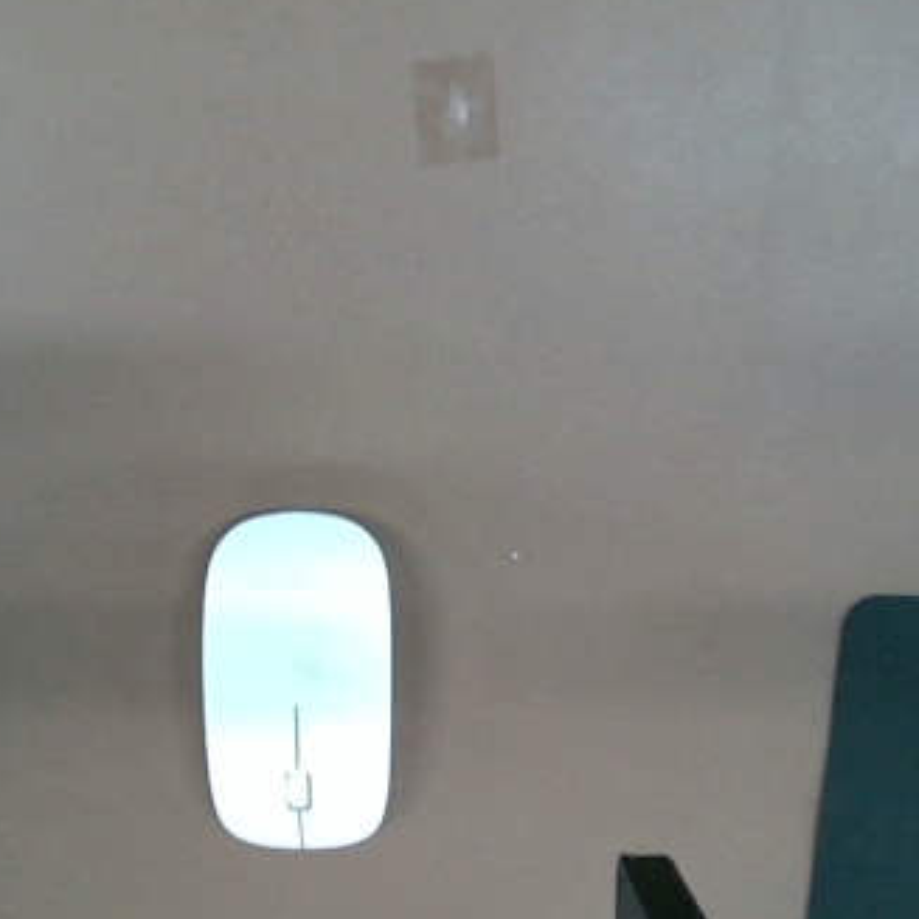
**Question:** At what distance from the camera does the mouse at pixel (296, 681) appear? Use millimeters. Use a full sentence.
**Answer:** The mouse at pixel (296, 681) appears at a camera distance of 338 millimeters.

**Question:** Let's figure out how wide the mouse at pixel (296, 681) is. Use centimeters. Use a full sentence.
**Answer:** Measured across, the mouse at pixel (296, 681) comes to 6.0 centimeters.

